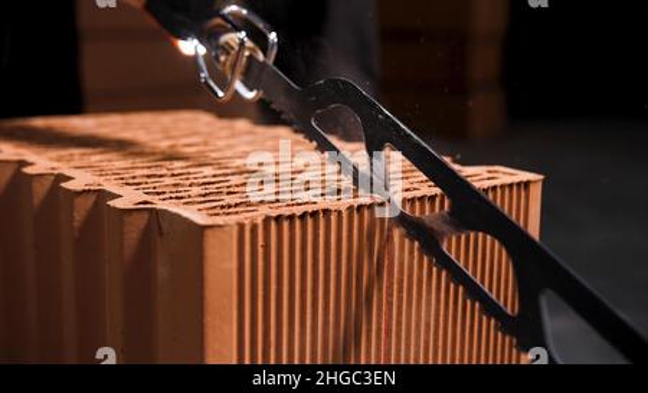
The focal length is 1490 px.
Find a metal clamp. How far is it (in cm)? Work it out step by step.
Pixel: (234, 52)
Edges: (219, 101), (245, 9)
Span in the image = sqrt((245 - 219)**2 + (101 - 9)**2) = 96 px
True span ~ 6.5 cm
Depth = focal length * true span / span in the image = 1490 * 6.5 / 96 = 100.9 cm
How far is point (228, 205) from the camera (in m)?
0.864
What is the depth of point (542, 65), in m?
1.051
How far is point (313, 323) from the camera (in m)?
0.864
